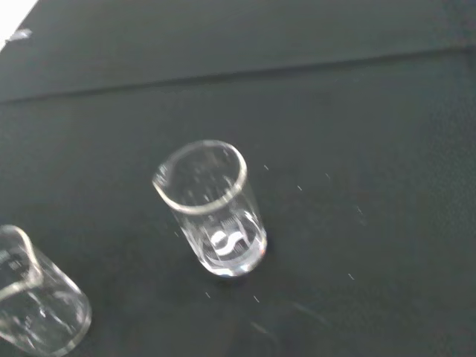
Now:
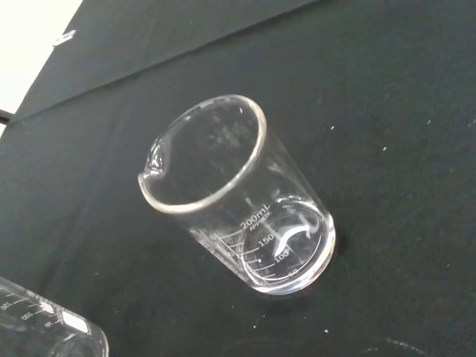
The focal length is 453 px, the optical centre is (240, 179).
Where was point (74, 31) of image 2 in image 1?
[30, 32]
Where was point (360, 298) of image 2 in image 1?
[276, 280]
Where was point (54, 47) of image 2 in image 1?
[7, 42]
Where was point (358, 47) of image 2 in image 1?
[287, 116]
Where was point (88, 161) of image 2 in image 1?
[55, 158]
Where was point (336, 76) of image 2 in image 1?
[271, 133]
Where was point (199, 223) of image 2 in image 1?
[197, 220]
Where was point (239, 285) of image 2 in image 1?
[196, 266]
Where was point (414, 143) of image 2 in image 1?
[317, 190]
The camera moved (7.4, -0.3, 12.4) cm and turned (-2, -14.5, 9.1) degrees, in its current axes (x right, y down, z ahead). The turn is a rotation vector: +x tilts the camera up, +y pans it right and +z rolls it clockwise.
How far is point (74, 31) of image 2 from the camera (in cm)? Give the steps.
In image 1: (30, 32)
Lens distortion: small
With the camera's turn undone = (30, 32) rotated by (2, 14.5, -9.1) degrees = (136, 51)
Parallax in x = 136 - 74 = 62 px
Pixels from centre = 136 - 240 = -104 px
Depth = (focal length · move right - pixels from centre · move ahead) / parallax = (453 · 7.4 - (-104) · 12.4) / 62 = (3352.2 - (-1289.6)) / 62 = 4641.8 / 62 = 74.9 cm
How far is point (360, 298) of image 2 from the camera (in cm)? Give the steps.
In image 1: (276, 280)
Lens distortion: small
With the camera's turn undone = (276, 280) rotated by (2, 14.5, -9.1) degrees = (411, 252)
Parallax in x = 411 - 360 = 51 px
Pixels from centre = 411 - 240 = 171 px
Depth = (focal length · move right - pixels from centre · move ahead) / parallax = (453 · 7.4 - 171 · 12.4) / 51 = (3352.2 - 2120.4) / 51 = 1231.8 / 51 = 24.2 cm
